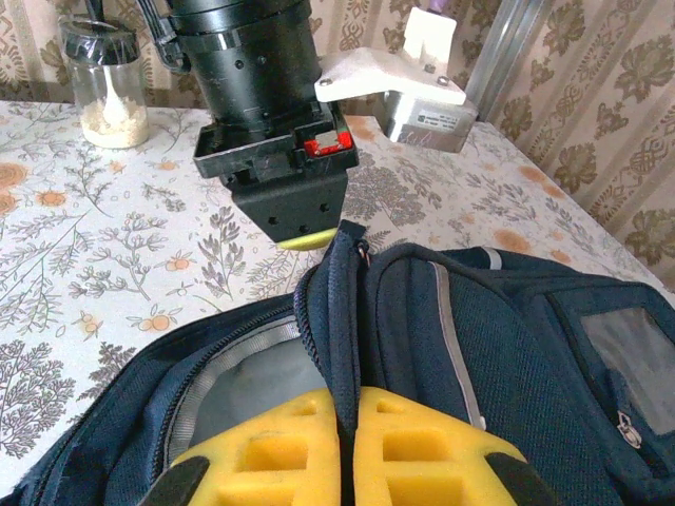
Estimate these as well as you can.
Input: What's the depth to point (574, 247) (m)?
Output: Depth: 0.463 meters.
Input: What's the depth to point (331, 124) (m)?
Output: Depth: 0.173 meters.
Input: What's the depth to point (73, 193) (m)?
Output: Depth: 0.362 meters.
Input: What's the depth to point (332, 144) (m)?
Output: Depth: 0.175 meters.
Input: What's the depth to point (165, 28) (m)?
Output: Depth: 0.162 meters.
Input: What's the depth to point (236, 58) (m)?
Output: Depth: 0.160 meters.
